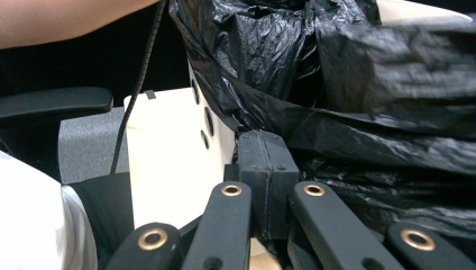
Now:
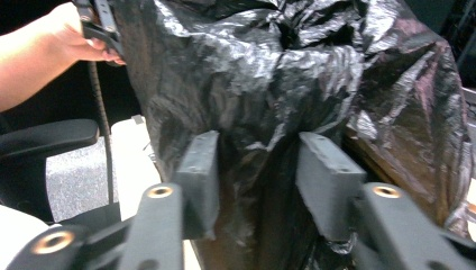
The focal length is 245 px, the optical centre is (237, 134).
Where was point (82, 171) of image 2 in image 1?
[87, 144]
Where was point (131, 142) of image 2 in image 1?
[143, 115]
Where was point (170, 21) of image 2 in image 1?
out of view
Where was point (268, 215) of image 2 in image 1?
hidden
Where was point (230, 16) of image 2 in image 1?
out of view
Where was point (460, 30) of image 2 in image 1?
out of view
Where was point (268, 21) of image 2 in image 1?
out of view
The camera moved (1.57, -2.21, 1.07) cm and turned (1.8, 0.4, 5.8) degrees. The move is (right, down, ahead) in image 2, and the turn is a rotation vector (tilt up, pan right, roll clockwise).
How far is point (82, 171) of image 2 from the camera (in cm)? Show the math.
In image 1: (87, 144)
Lens distortion: small
Corrected for the turn = (87, 144) rotated by (-1.8, -0.4, -5.8) degrees = (86, 167)
Disparity in x = 86 - 82 = 4 px, too small to triangulate
Depth ≈ 136.8 cm
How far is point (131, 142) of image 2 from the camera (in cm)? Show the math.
In image 1: (143, 115)
Lens distortion: small
Corrected for the turn = (143, 115) rotated by (-1.8, -0.4, -5.8) degrees = (140, 132)
Disparity in y = 132 - 142 = -10 px
Pixels from centre = 132 - 134 = -2 px
Depth = (focal length · move down - pixels from centre · move ahead) / disparity = (245 · (-2.21) - (-2) · 1.07) / (-10) = (-541.45 - (-2.14)) / (-10) = -539.31 / (-10) = 53.9 cm
